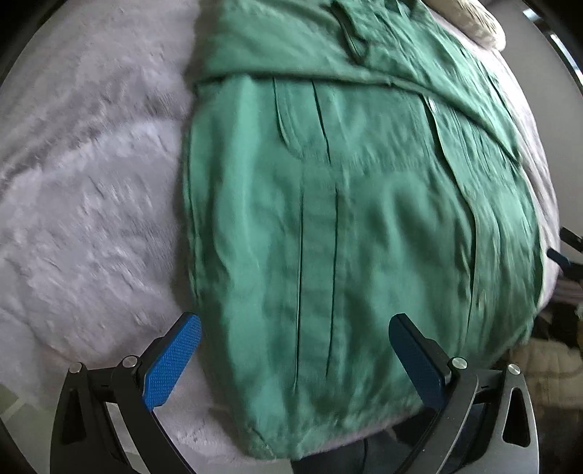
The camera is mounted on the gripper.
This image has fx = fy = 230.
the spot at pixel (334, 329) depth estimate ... 14 centimetres.
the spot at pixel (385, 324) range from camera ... 14 centimetres.
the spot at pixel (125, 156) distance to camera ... 13 centimetres.
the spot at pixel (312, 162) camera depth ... 15 centimetres.
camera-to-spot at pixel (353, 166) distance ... 15 centimetres.
